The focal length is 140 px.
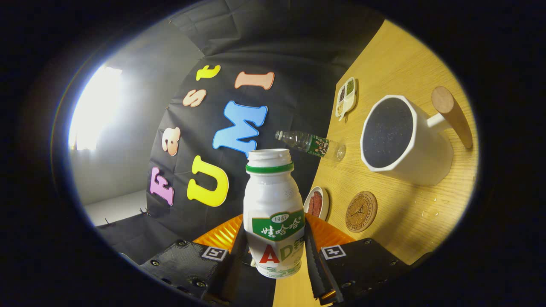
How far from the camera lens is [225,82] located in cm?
81.9

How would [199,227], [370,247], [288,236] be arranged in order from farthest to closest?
[199,227] > [288,236] > [370,247]

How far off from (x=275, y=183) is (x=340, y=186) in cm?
37.8

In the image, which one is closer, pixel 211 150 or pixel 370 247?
pixel 370 247

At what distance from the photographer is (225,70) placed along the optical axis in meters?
0.818

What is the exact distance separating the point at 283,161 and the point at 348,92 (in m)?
0.586

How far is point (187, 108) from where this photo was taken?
0.840 m

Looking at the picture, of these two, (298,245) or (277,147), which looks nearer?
(298,245)

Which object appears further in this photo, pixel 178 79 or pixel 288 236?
pixel 178 79

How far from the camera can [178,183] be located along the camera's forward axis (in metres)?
0.802

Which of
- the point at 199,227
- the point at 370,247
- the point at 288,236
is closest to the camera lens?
the point at 370,247

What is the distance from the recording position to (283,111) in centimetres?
78.4

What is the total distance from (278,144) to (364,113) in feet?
1.665

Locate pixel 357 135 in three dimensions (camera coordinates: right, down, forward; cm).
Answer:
(25.4, -8.5, 38.2)

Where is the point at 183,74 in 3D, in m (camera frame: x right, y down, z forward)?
(-0.882, -0.918, 0.850)

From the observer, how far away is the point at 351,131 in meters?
0.435

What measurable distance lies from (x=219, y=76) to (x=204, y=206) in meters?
1.071

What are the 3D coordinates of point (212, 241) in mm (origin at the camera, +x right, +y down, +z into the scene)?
(-46, 70, 77)

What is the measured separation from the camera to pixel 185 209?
0.772 metres

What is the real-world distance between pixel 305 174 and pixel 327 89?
0.642 m

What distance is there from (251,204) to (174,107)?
123.4 centimetres

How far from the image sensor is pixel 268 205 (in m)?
0.095

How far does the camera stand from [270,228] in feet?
0.304
